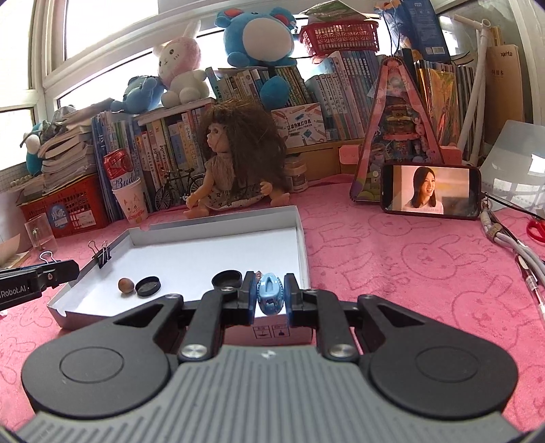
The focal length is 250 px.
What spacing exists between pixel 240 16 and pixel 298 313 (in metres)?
0.721

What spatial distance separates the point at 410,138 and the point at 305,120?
10.56 inches

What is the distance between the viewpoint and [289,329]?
17.7 cm

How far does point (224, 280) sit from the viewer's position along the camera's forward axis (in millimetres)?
273

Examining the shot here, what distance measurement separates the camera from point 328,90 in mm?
543

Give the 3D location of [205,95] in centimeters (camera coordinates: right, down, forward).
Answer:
(-16.7, -32.0, 59.9)

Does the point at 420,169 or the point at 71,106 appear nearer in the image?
the point at 420,169

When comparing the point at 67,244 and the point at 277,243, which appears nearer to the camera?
the point at 277,243

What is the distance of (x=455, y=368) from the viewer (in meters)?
0.040

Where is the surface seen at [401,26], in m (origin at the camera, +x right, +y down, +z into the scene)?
(0.365, -0.528, 0.483)

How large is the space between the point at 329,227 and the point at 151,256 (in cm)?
28.0

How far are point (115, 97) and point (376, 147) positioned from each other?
26.83 inches

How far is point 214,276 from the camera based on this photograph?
276 mm

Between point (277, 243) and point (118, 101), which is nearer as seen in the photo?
point (277, 243)

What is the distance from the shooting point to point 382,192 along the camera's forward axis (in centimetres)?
38.0

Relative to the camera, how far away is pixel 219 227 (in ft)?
1.298

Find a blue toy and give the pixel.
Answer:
[270,294]

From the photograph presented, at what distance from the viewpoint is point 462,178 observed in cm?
29.9
